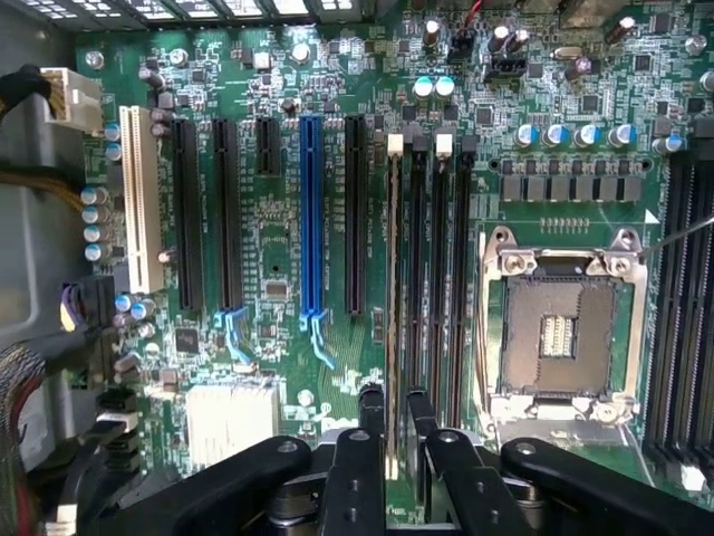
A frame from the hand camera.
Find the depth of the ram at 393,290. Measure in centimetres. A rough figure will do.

21

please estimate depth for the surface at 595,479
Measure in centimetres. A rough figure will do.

9

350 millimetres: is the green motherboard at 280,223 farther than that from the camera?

no

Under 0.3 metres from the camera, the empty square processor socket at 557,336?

yes

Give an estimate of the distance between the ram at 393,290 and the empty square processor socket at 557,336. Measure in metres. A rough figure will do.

0.08

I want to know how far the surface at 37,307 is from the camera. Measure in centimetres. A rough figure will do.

20

